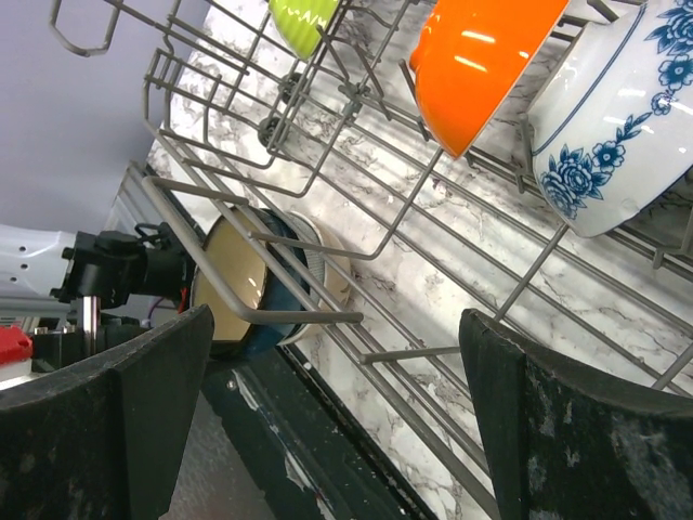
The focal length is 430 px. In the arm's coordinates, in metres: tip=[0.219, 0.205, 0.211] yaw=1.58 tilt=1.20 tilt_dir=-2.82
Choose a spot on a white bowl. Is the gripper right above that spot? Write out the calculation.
White bowl: at (612, 116)
Going straight down, the gripper lands at: (516, 336)
Offset right in the picture: about 0.088 m
Offset up in the picture: about 0.077 m
Picture right, in the arm's axes = (cos(yaw), sin(yaw)) = (cos(1.58), sin(1.58)) = (-0.009, 1.000)
Picture up, in the arm's axes = (-sin(yaw), cos(yaw)) = (-1.000, -0.009)
Move = offset right * picture right + offset up * picture up = 0.088 * (-0.009, 1.000) + 0.077 * (-1.000, -0.009) = (-0.078, 0.087) m
Goal = tip + move = (0.219, 0.205) + (-0.078, 0.087) = (0.141, 0.292) m
Distance to move = sqrt((-0.078)^2 + 0.087^2) = 0.117 m
Lined up (within 0.02 m)? 0.117 >= 0.02, so no
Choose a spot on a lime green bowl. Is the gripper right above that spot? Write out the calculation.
Lime green bowl: at (297, 16)
Going straight down, the gripper lands at: (516, 336)
Offset right in the picture: about -0.111 m
Offset up in the picture: about 0.256 m
Picture right, in the arm's axes = (cos(yaw), sin(yaw)) = (cos(1.58), sin(1.58)) = (-0.009, 1.000)
Picture up, in the arm's axes = (-sin(yaw), cos(yaw)) = (-1.000, -0.009)
Move = offset right * picture right + offset up * picture up = -0.111 * (-0.009, 1.000) + 0.256 * (-1.000, -0.009) = (-0.255, -0.113) m
Goal = tip + move = (0.219, 0.205) + (-0.255, -0.113) = (-0.036, 0.092) m
Distance to move = sqrt((-0.255)^2 + (-0.113)^2) = 0.279 m
Lined up (within 0.02 m)? 0.279 >= 0.02, so no
